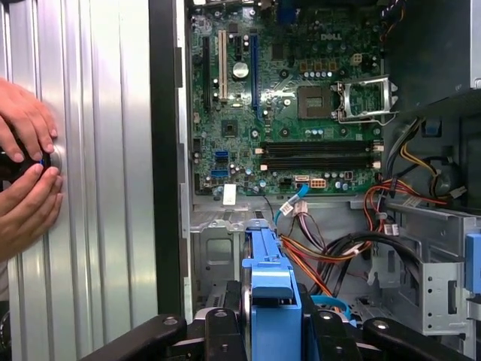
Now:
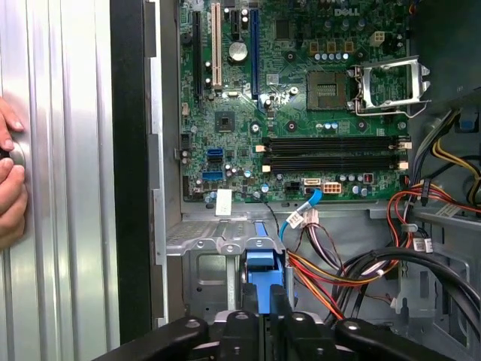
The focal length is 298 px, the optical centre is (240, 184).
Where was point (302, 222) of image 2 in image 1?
[293, 211]
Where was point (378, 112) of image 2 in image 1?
[357, 120]
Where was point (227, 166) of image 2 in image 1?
[231, 165]
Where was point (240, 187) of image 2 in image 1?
[242, 183]
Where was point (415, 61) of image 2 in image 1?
[386, 79]
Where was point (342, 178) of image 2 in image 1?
[326, 175]
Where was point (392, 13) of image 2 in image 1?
[369, 38]
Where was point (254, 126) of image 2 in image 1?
[254, 132]
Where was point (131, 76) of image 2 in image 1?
[164, 101]
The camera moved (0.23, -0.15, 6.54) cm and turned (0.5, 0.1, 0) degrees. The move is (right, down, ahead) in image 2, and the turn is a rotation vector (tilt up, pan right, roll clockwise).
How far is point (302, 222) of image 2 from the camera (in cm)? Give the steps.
Same point in image 1: (293, 211)
Lens distortion: small
Without the rotation = (293, 211) rotated by (-0.5, -0.1, 0) degrees = (293, 214)
Parallax in x = 293 - 302 = -9 px, too small to triangulate
Depth ≈ 31.9 cm
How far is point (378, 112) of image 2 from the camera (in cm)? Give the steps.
Same point in image 1: (357, 120)
Lens distortion: small
Without the rotation = (357, 120) rotated by (-0.5, -0.1, 0) degrees = (356, 123)
Parallax in x = 356 - 378 = -22 px
Pixels from centre = 356 - 240 = 116 px
Depth = (focal length × move right - pixels from centre × move ahead) / parallax = (298 × 0.23 - 116 × 6.54) / (-22) = (68.54 - 758.64) / (-22) = -690.1 / (-22) = 31.4 cm
